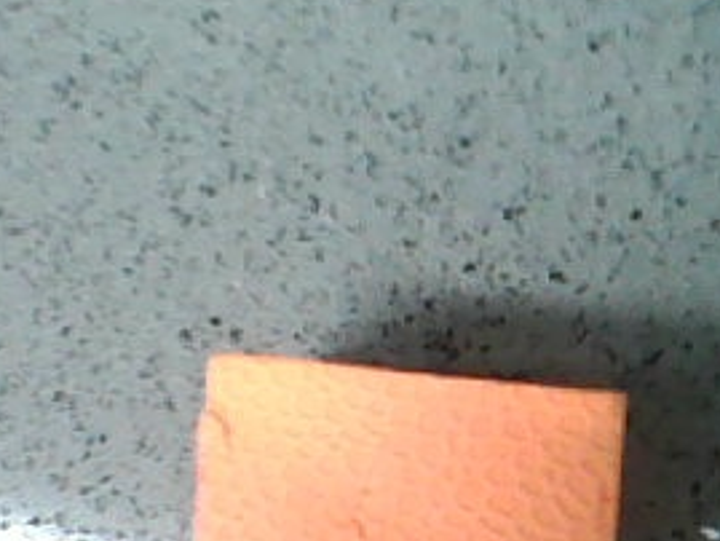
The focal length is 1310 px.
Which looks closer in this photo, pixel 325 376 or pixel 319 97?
pixel 325 376

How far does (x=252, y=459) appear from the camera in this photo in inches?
7.61

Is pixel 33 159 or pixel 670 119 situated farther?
pixel 33 159

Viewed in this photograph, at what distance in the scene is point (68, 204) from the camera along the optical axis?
27.0 cm

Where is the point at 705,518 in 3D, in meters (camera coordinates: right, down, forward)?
(0.060, 0.044, 0.241)

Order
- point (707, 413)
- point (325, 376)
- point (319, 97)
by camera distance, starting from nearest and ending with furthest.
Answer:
point (325, 376)
point (707, 413)
point (319, 97)

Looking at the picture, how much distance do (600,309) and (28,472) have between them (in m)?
0.118

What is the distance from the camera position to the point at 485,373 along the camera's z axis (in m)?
0.251

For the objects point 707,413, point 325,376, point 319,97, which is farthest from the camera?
point 319,97

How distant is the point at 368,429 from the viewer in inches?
7.48

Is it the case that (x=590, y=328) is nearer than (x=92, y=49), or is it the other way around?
(x=590, y=328)

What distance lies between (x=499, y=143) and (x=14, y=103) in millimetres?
102

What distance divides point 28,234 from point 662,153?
126mm

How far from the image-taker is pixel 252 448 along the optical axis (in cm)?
19.3

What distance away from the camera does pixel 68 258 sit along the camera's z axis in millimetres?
269

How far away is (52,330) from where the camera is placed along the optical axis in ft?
0.880

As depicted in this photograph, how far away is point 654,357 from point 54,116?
12.9 cm

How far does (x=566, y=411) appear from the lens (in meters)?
0.185

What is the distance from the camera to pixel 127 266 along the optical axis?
0.267 metres

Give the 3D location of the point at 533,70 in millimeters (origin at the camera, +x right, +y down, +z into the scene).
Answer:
(32, -37, 255)

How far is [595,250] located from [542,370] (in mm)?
24

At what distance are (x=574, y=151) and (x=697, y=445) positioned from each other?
57 mm

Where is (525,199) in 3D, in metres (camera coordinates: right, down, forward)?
(0.031, -0.013, 0.253)
